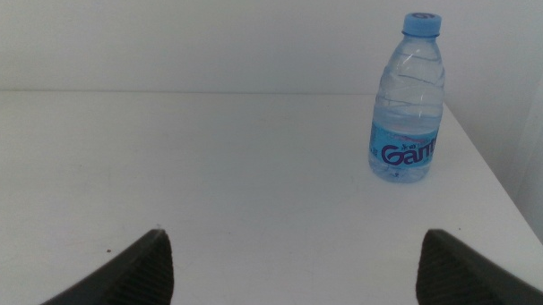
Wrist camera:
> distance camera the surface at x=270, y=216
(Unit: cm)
38.4 cm.
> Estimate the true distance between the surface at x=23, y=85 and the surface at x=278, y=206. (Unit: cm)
50.2 cm.
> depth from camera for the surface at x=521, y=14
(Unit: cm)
56.0 cm.
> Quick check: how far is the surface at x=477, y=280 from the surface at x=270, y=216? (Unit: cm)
30.2 cm.
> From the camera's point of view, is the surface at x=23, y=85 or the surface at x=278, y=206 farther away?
The surface at x=23, y=85.
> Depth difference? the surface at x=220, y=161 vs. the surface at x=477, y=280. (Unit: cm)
38.2 cm.
